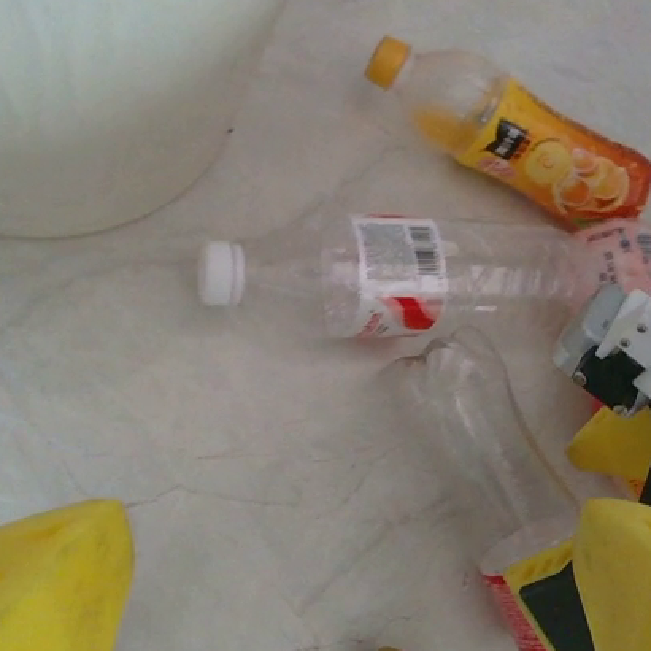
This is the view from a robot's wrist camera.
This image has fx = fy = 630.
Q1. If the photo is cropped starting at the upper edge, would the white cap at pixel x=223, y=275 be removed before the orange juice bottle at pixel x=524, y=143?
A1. no

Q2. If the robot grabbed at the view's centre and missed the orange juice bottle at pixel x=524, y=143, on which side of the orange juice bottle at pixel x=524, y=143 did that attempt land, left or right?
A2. left

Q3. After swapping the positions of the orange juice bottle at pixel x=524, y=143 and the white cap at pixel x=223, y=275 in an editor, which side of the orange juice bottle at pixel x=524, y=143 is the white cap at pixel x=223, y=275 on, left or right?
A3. right

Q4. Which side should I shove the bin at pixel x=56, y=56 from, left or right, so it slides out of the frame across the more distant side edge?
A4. left

